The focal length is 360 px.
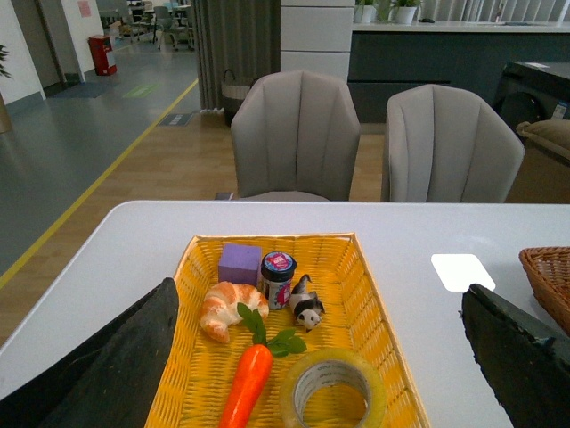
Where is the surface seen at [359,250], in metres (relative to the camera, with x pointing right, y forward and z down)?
(0.120, 0.570, 0.050)

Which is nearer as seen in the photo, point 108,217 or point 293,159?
point 108,217

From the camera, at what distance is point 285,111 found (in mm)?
1228

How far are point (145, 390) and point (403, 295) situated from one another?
552 mm

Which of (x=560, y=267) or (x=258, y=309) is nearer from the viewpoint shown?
(x=258, y=309)

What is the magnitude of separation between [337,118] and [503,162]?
529 millimetres

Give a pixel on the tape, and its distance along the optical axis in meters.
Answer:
(333, 390), 0.427 meters

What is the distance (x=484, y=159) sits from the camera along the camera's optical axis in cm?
110.3

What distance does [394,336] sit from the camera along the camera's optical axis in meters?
0.425

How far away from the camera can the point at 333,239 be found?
0.603m

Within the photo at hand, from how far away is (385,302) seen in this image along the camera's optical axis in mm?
565

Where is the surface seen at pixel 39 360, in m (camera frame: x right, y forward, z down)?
(-0.331, 0.476, 0.191)

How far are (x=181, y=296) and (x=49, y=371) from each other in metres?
0.452

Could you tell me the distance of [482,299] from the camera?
9.2 cm

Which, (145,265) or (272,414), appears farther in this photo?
(145,265)

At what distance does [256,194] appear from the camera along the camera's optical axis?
1.398 meters

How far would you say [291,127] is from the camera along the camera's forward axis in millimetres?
1256

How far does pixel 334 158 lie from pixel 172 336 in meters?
1.185
